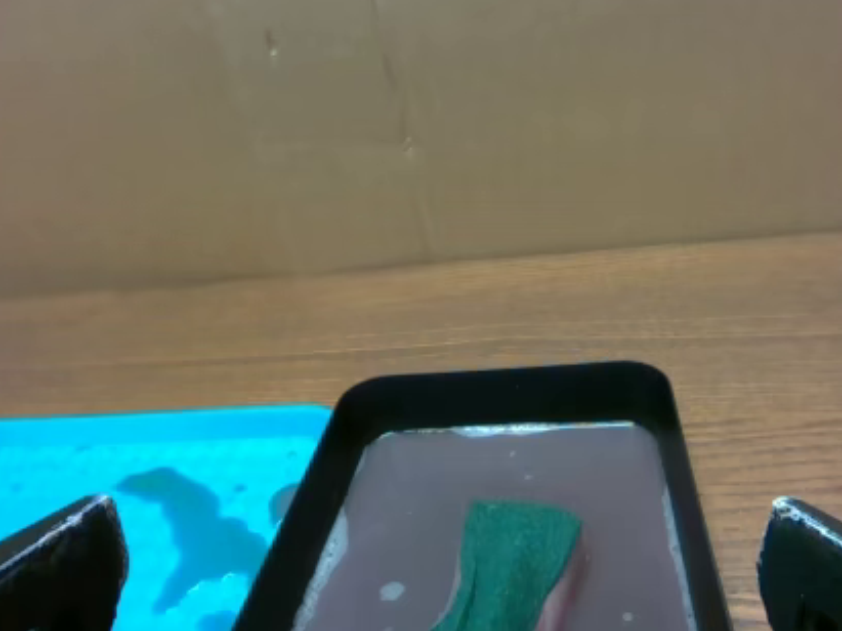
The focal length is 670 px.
Based on this wrist cam shot, is the black tray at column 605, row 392 left of where the TCP is now? Yes or no?
Answer:
no
In gripper-forward terms, how far away is the green sponge from the tips?
Answer:
5.8 inches
What left-right and up-down translation of the end effector aligns it with the green sponge, leaving depth alone?
Answer:
right: 1.4 inches and down: 5.8 inches
From the fingertips, how far forward (along the gripper axis) is the black tray?
Answer:
9.9 inches
